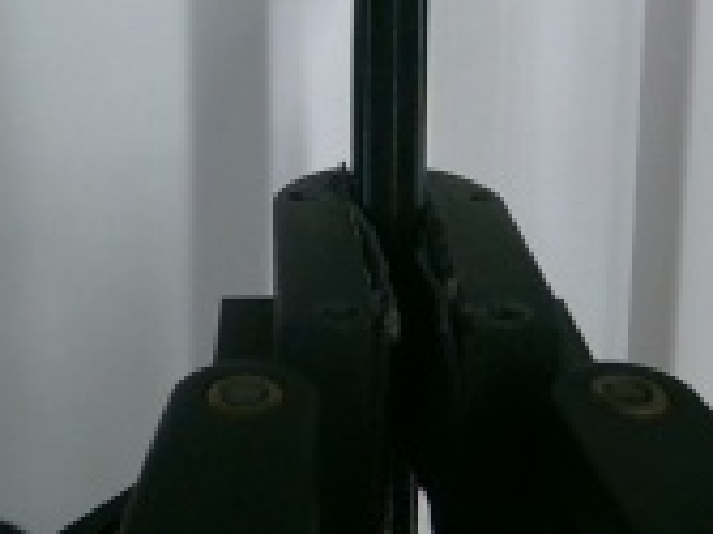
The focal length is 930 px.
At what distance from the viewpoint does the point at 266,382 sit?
0.243ft

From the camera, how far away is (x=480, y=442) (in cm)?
8.1

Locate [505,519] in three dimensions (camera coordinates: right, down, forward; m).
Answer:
(0.013, 0.022, 0.083)

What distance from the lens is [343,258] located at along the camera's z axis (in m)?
0.090

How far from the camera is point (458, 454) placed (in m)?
0.081

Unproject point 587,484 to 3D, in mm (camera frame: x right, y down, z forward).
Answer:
(16, 15, 68)

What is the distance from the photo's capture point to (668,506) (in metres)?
0.063

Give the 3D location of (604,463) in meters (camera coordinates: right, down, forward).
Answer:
(0.017, 0.014, 0.067)

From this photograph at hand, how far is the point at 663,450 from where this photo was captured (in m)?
0.068

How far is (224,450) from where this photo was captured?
6.7 centimetres

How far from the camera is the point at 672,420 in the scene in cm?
7.1

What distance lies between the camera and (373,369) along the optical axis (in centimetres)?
8.1
